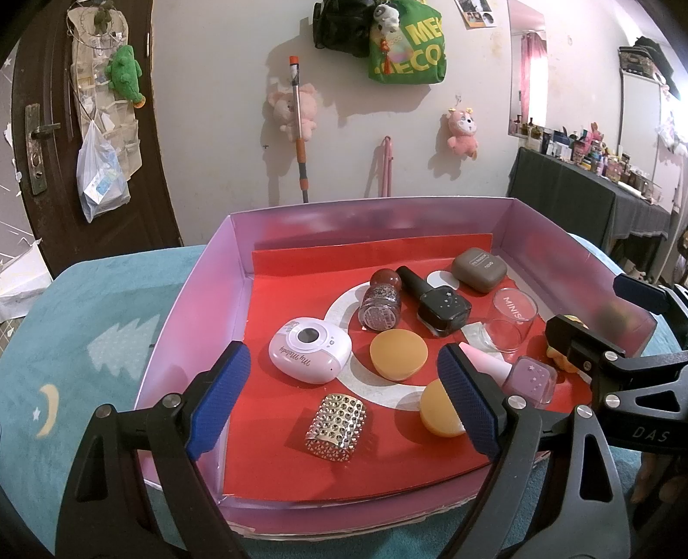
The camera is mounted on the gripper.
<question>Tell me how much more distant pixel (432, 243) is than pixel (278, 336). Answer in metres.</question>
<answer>0.090 m.</answer>
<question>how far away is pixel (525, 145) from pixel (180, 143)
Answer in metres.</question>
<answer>1.753 m.</answer>
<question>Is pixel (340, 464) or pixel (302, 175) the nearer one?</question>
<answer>Pixel (340, 464).</answer>
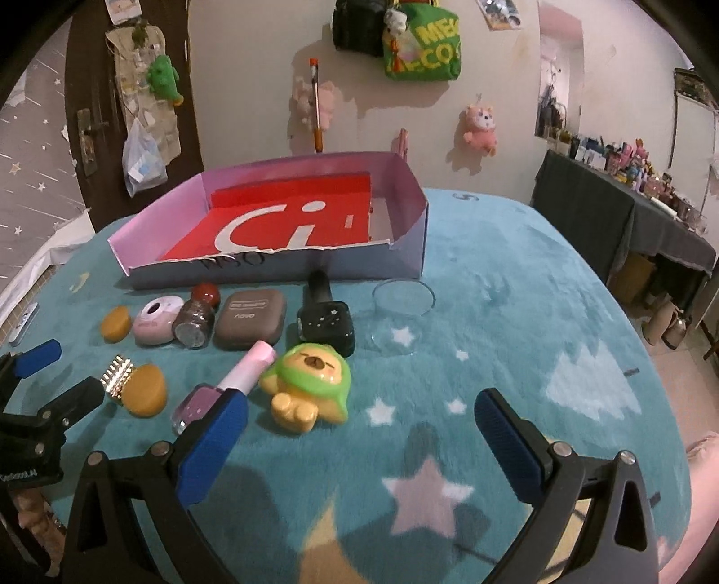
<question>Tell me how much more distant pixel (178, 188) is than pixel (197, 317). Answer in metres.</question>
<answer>0.131 m.</answer>
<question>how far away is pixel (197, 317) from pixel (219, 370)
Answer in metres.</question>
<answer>0.041 m.</answer>
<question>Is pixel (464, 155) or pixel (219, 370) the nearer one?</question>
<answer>Pixel (219, 370).</answer>
